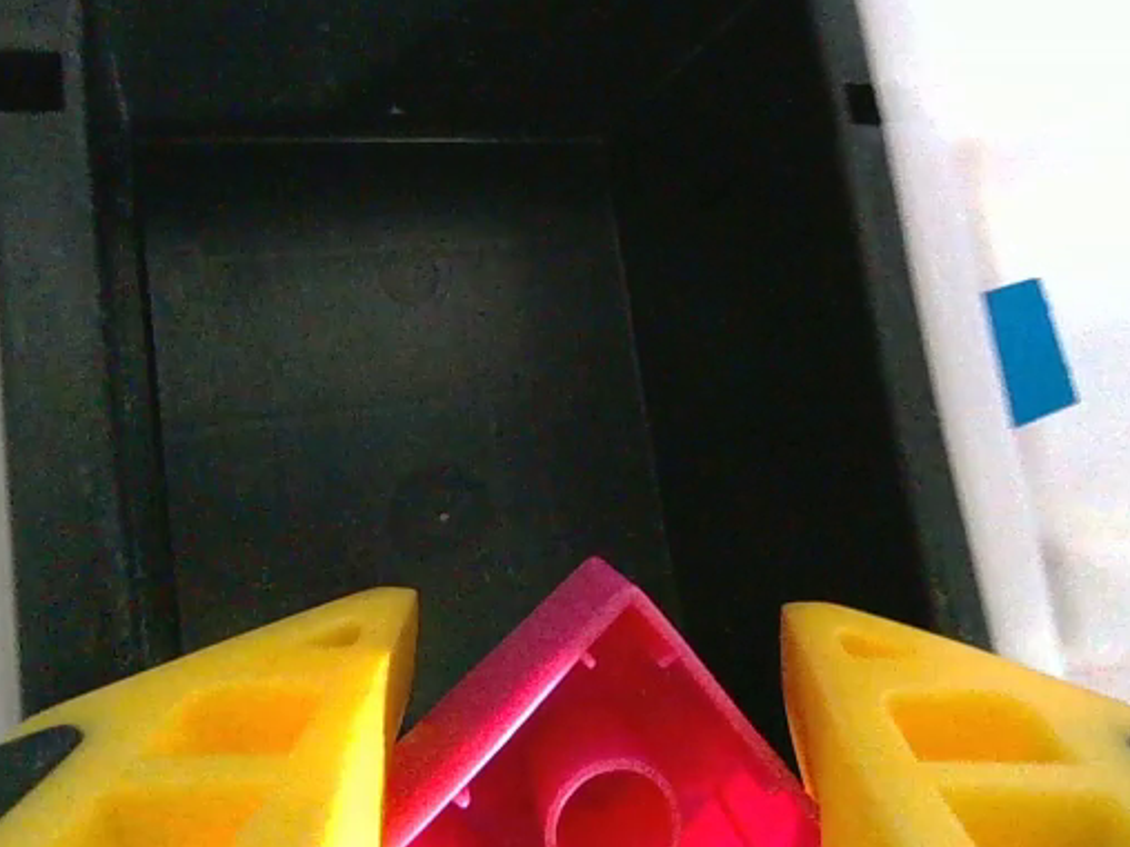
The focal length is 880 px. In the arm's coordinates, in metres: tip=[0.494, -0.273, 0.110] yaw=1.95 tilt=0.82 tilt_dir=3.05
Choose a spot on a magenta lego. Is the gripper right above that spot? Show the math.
Magenta lego: at (599, 743)
Going straight down, the gripper lands at: (602, 642)
Offset right in the picture ≈ -0.004 m
Offset up in the picture ≈ -0.008 m
Picture right, in the arm's axes = (cos(yaw), sin(yaw)) = (cos(1.95), sin(1.95)) = (-0.370, 0.929)
Picture up, in the arm's axes = (-sin(yaw), cos(yaw)) = (-0.929, -0.370)
Move = offset right × picture right + offset up × picture up = -0.004 × (-0.370, 0.929) + (-0.008) × (-0.929, -0.370) = (0.009, -0.001) m
Target = tip + move = (0.494, -0.273) + (0.009, -0.001) = (0.503, -0.274) m
Distance to move = √(0.009² + (-0.001)²) = 0.009 m
Lined up (within 0.02 m)? 0.009 < 0.02, so yes
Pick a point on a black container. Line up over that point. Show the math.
Black container: at (32, 227)
Going straight down, the gripper lands at: (602, 642)
Offset right in the picture ≈ -0.060 m
Offset up in the picture ≈ 0.041 m
Picture right, in the arm's axes = (cos(yaw), sin(yaw)) = (cos(1.95), sin(1.95)) = (-0.370, 0.929)
Picture up, in the arm's axes = (-sin(yaw), cos(yaw)) = (-0.929, -0.370)
Move = offset right × picture right + offset up × picture up = -0.060 × (-0.370, 0.929) + 0.041 × (-0.929, -0.370) = (-0.016, -0.071) m
Target = tip + move = (0.494, -0.273) + (-0.016, -0.071) = (0.478, -0.344) m
Distance to move = √((-0.016)² + (-0.071)²) = 0.073 m
Lined up to begin with (within 0.02 m)? 0.073 ≥ 0.02, so no
